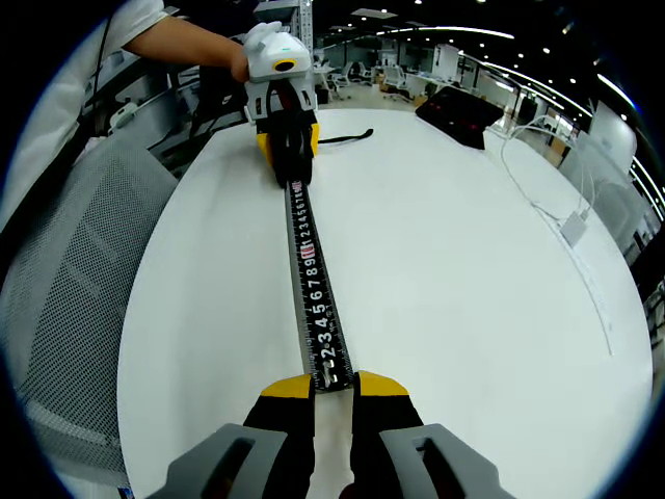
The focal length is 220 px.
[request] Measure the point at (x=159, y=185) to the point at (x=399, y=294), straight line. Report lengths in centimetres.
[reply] 37.2 centimetres
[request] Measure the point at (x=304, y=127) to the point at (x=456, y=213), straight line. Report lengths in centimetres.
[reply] 19.5 centimetres
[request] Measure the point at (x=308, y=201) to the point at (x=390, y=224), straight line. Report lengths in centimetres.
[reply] 8.3 centimetres
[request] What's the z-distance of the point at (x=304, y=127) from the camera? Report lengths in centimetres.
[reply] 20.2 centimetres
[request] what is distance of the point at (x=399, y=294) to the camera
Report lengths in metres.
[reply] 0.161 metres
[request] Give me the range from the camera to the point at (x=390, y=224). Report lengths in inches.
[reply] 8.1 inches
